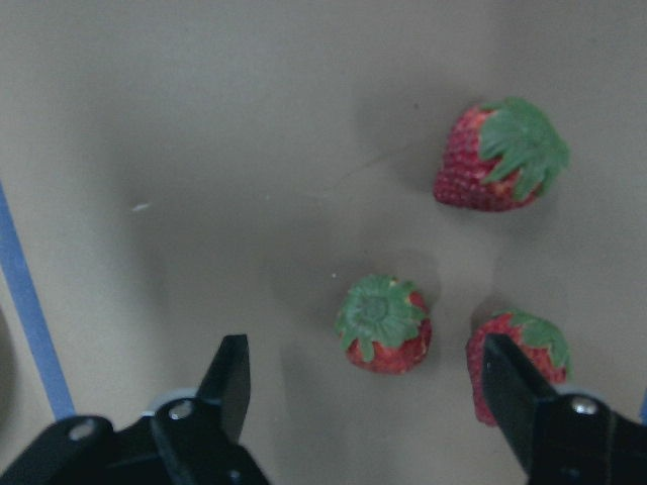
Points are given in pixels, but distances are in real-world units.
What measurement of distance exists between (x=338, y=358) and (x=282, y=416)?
38 millimetres

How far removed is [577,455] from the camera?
8.4 cm

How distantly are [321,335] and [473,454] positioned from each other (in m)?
0.09

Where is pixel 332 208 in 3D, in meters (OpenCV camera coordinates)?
(0.000, -0.011, 0.161)

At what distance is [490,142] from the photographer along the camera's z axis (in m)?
0.13

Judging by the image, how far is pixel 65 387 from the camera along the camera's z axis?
19.2cm

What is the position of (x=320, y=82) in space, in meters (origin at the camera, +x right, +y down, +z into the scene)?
(-0.003, -0.049, 0.145)

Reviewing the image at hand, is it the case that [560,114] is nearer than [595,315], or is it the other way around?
[560,114]

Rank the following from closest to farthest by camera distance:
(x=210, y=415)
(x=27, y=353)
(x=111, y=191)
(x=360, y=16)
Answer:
(x=210, y=415)
(x=360, y=16)
(x=111, y=191)
(x=27, y=353)

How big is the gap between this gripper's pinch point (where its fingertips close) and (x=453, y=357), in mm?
44

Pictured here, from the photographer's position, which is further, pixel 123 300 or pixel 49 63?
pixel 123 300

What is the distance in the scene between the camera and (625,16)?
0.14m

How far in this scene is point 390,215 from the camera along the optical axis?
0.16 m

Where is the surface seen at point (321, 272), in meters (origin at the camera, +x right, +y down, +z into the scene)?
(-0.003, 0.011, 0.171)

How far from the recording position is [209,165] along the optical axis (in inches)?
6.14

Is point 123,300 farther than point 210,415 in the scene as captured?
Yes

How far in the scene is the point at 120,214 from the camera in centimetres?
16.3

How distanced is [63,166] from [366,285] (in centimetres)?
10.9

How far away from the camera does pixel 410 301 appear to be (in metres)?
0.16

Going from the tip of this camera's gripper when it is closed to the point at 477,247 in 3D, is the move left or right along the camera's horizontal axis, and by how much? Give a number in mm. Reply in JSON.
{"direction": "right", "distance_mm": 40}

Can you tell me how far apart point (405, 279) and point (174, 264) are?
0.08 metres

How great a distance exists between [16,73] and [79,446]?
0.12m

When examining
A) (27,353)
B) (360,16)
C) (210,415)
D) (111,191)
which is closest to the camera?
(210,415)

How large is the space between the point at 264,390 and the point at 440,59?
0.458 ft

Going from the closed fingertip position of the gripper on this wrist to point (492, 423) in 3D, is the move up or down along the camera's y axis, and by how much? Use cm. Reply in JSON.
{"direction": "down", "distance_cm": 2.4}

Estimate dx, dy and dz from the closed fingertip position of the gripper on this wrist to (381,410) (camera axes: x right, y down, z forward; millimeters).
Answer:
(9, 32, 36)

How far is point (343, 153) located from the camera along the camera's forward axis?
0.503ft
